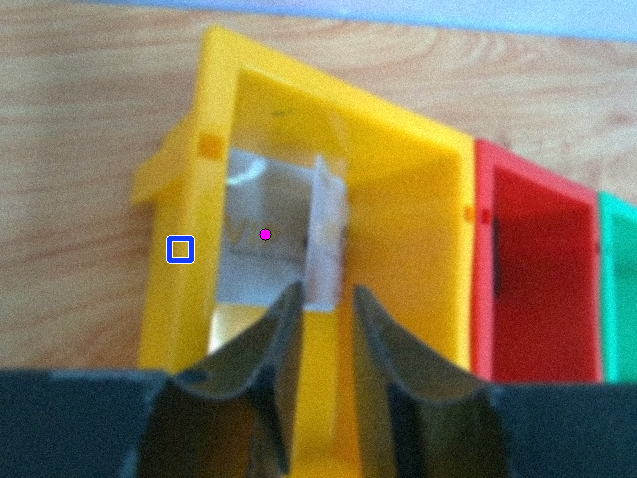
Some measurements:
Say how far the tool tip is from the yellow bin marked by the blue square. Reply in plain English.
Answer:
Measured from the fingertips, the yellow bin marked by the blue square is 5.6 centimeters away.
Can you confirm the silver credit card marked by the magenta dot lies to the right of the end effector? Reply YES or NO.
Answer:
NO
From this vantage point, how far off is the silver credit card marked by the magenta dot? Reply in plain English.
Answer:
The z-distance from the camera to the silver credit card marked by the magenta dot is 19.3 centimeters.
